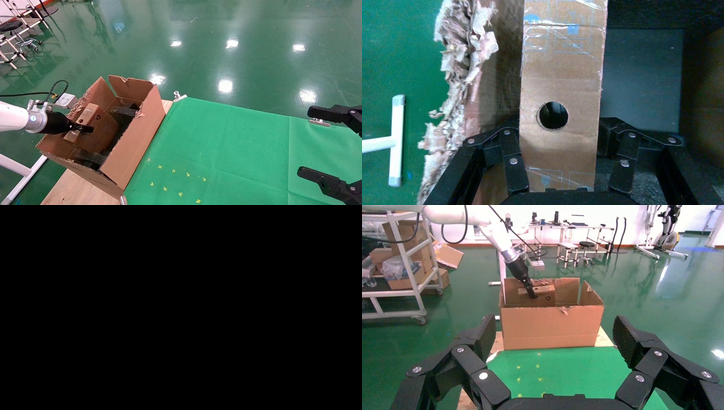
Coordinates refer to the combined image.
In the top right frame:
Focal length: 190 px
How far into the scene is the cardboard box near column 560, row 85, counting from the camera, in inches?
roughly 4.6 in
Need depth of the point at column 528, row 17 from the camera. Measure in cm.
roughly 11.8 cm
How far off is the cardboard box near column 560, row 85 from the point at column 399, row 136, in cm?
roughly 38.4 cm
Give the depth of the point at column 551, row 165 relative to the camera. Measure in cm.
roughly 12.0 cm
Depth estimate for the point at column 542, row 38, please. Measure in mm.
roughly 117 mm
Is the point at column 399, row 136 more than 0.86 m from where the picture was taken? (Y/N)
N
